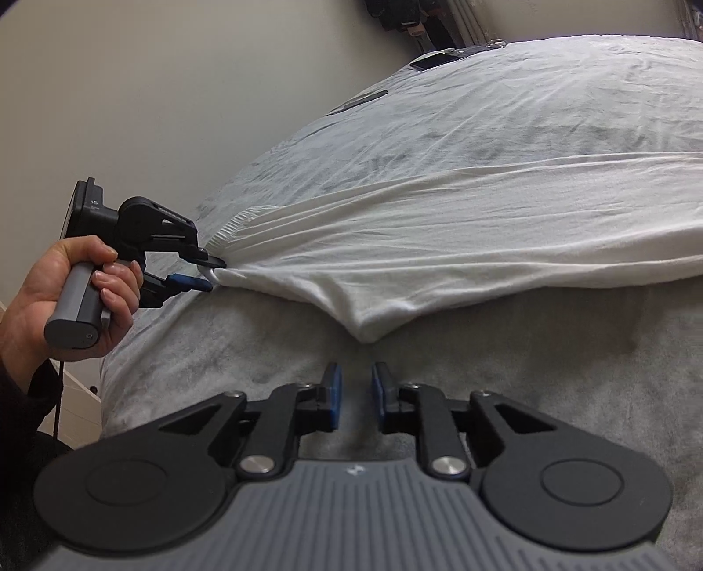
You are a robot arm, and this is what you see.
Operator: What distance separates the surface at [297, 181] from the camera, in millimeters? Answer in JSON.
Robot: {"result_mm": 514}
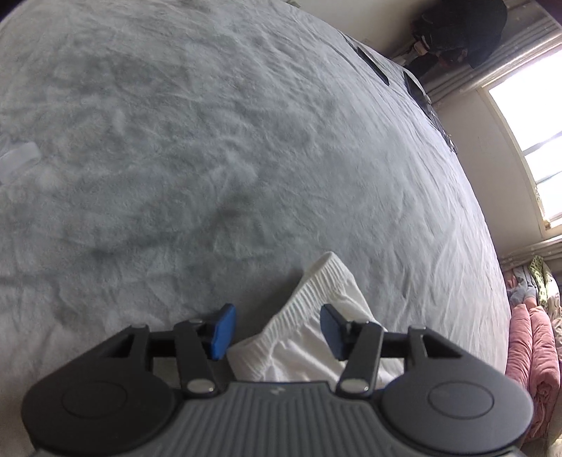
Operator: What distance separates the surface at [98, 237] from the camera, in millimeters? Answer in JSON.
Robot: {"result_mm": 129}
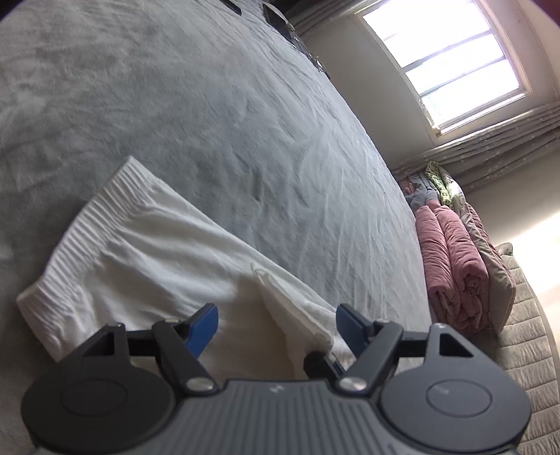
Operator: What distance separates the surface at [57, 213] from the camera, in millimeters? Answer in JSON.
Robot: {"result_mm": 115}
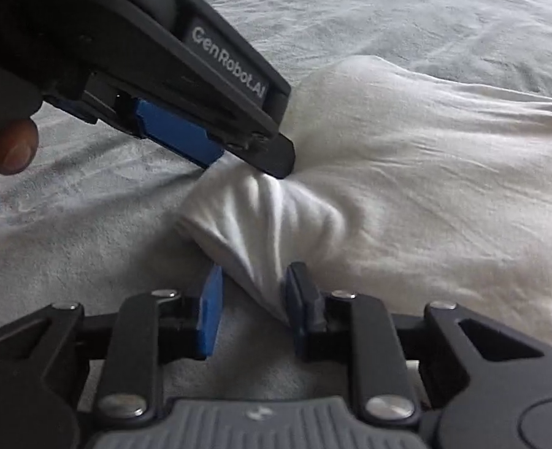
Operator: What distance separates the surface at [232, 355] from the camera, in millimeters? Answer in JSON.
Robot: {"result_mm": 149}
